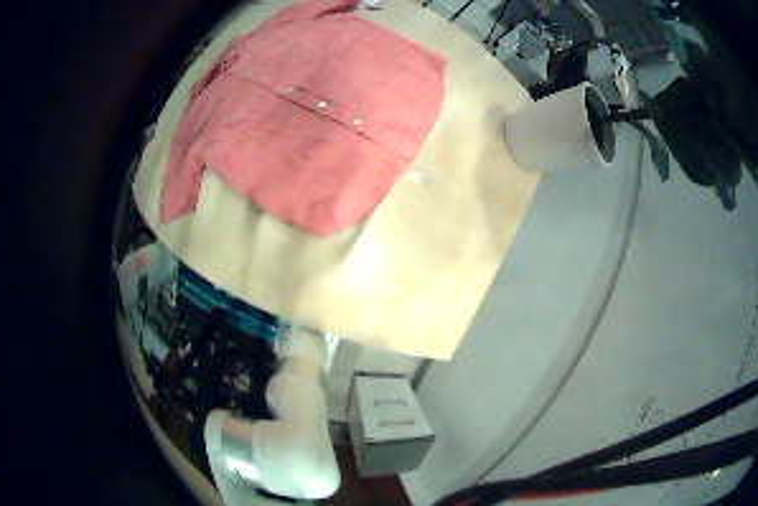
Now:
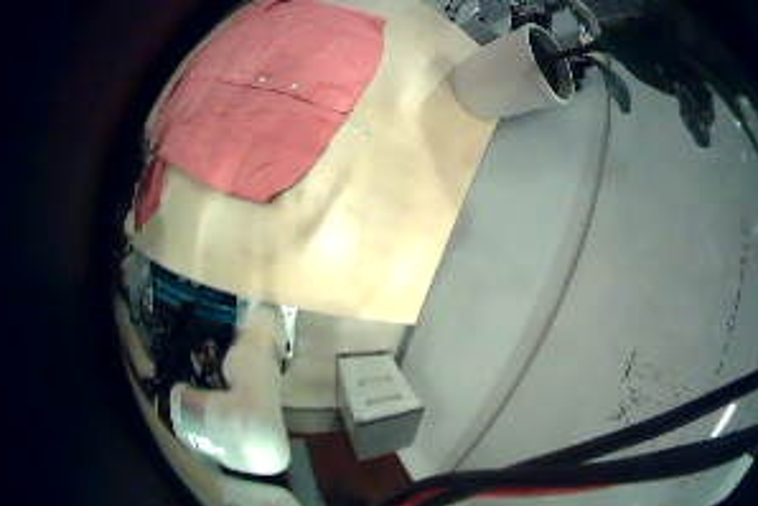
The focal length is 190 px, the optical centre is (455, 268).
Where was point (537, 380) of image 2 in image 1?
[556, 419]
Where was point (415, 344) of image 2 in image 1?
[435, 372]
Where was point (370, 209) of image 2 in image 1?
[423, 252]
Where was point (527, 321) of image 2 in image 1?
[552, 361]
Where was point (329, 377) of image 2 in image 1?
[342, 392]
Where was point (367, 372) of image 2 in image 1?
[383, 393]
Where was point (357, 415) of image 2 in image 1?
[368, 435]
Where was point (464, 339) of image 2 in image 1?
[485, 373]
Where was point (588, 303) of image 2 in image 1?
[613, 348]
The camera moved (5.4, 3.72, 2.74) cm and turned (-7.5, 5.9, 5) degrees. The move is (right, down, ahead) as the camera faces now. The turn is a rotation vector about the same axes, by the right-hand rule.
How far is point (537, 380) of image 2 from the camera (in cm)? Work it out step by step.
In image 1: (556, 419)
Lens distortion: too large to triangulate
Depth by eye ≈ 63.0 cm
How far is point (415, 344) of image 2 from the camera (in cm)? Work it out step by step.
In image 1: (435, 372)
Lens distortion: too large to triangulate
Depth by eye ≈ 122.2 cm
